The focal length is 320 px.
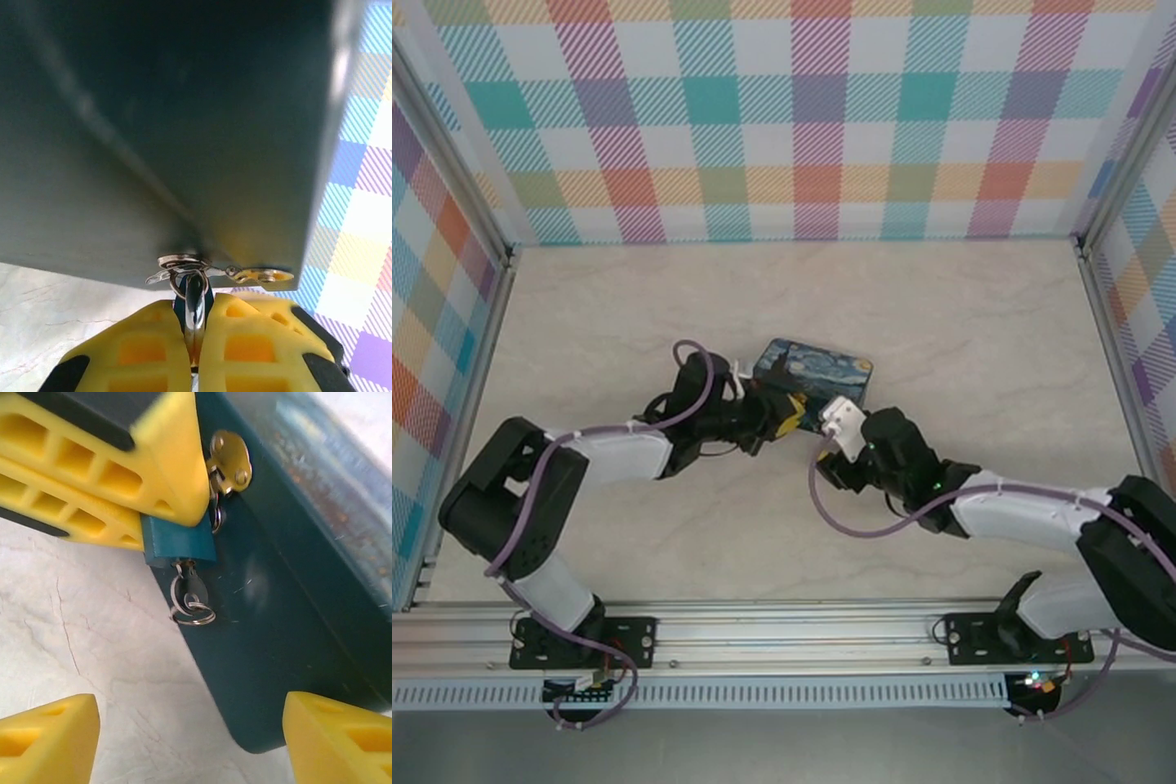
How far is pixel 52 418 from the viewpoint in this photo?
65mm

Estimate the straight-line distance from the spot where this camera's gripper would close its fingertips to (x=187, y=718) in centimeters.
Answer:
8.0

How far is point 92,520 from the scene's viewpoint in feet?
0.333

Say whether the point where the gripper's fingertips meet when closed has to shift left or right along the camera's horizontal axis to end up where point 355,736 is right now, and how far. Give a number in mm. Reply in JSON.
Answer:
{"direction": "right", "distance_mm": 37}

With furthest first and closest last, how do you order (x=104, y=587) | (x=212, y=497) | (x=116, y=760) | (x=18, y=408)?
(x=104, y=587), (x=116, y=760), (x=212, y=497), (x=18, y=408)

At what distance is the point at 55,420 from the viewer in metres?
0.065

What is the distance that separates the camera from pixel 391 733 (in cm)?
7.0

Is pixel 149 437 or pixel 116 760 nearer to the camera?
pixel 149 437

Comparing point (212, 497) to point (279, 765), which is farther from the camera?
point (279, 765)

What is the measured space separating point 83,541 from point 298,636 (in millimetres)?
77

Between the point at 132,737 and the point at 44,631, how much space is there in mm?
74

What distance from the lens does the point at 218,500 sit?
4.38 inches

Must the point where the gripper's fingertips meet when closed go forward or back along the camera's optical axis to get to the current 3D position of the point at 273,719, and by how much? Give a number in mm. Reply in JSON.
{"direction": "forward", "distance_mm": 30}

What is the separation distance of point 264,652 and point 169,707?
0.075 meters

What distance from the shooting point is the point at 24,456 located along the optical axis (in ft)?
0.245

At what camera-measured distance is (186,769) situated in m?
0.155

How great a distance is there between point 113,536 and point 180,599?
1.17 inches

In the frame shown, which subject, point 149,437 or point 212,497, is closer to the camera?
point 149,437

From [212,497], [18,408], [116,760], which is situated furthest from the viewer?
[116,760]

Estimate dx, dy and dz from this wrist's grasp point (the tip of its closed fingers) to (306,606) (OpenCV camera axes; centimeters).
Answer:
(3.6, -3.0, 0.7)

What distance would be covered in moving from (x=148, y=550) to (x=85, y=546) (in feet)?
0.398

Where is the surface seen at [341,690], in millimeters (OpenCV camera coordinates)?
(43, 30, 95)

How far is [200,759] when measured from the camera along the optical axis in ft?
0.518

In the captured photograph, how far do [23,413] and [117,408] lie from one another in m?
0.019

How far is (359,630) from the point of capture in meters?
0.085

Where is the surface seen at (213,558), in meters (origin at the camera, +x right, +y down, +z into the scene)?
(0.006, -0.010, 0.107)

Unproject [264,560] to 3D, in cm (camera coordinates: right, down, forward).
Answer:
(2.2, -0.9, 10.6)
